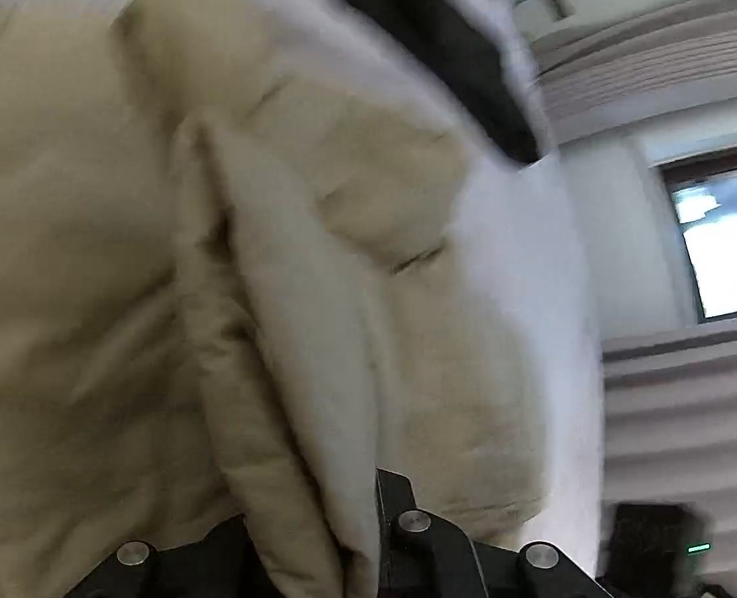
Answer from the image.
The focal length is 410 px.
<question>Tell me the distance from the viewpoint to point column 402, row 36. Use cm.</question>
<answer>41.0 centimetres.</answer>
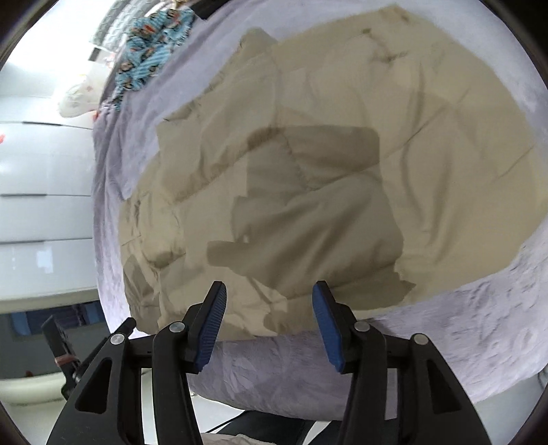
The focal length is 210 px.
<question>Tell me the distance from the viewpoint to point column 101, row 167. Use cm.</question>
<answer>67.0 centimetres.</answer>
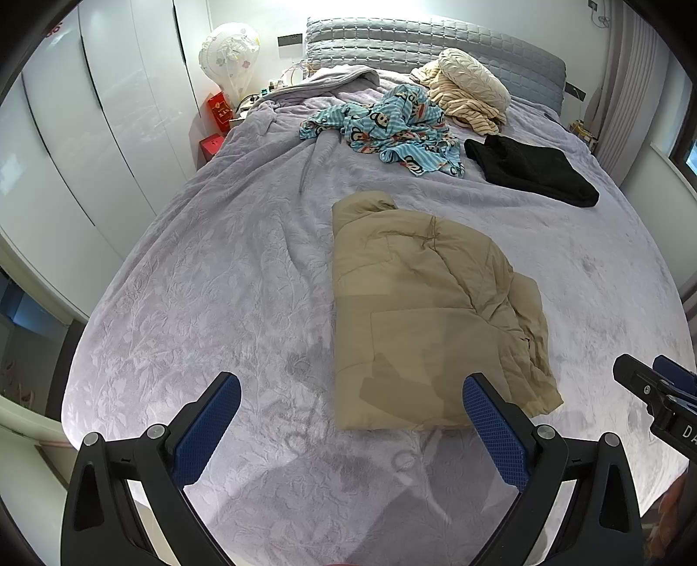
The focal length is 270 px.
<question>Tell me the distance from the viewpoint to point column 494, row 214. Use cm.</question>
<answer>56.2 centimetres.</answer>
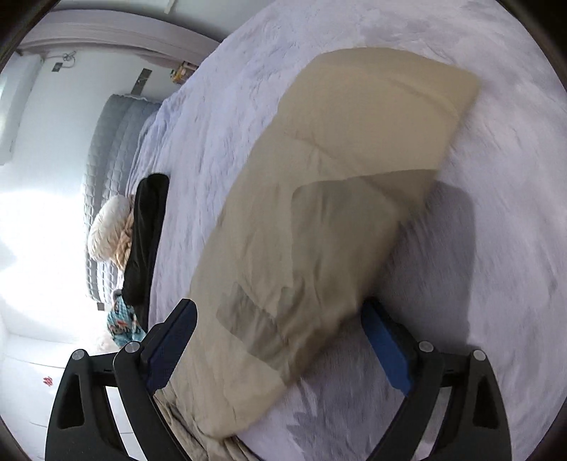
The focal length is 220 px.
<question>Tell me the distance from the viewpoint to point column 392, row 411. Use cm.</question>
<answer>7.8 centimetres.</answer>
